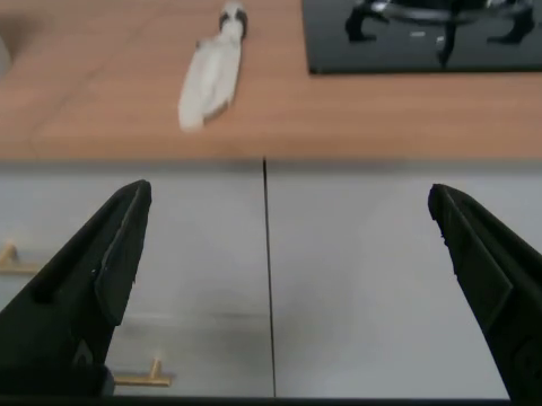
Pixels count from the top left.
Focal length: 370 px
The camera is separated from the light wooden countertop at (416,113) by 0.243 m.
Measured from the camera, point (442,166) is 0.252 m away.
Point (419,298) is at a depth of 0.370 m.
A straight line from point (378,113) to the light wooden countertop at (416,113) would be 0.024 m long.
